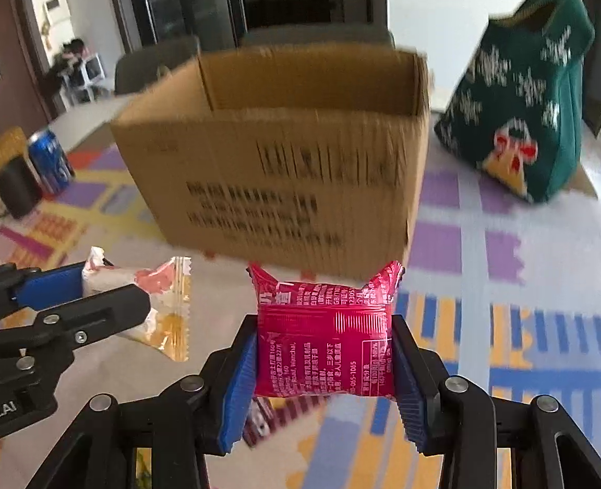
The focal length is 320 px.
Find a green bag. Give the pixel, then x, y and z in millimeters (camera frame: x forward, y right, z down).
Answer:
(521, 96), at (236, 215, -145)

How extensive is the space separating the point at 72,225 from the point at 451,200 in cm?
49.5

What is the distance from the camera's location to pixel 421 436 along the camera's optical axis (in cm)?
6.3

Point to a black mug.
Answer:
(16, 189)

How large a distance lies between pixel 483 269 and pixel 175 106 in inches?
12.95

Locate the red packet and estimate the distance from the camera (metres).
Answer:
(324, 336), 0.095 metres

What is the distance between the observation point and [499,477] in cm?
13.8

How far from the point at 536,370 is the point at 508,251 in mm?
120

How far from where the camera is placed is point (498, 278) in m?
0.242

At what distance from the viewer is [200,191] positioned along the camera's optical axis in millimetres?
231

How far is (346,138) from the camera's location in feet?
0.522

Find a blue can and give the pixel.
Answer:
(50, 161)

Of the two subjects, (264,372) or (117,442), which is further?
(264,372)

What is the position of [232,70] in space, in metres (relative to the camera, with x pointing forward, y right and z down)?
(0.294, -0.073, -0.178)

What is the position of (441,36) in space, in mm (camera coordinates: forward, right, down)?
(1002, 551, -836)

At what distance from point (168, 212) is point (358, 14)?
4.820 ft

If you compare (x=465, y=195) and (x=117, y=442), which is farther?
(x=465, y=195)

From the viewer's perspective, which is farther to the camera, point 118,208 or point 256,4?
point 256,4

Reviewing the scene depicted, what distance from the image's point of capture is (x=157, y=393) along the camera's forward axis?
214 mm

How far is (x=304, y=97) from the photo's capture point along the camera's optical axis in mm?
296

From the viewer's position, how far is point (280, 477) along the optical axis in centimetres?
16.7
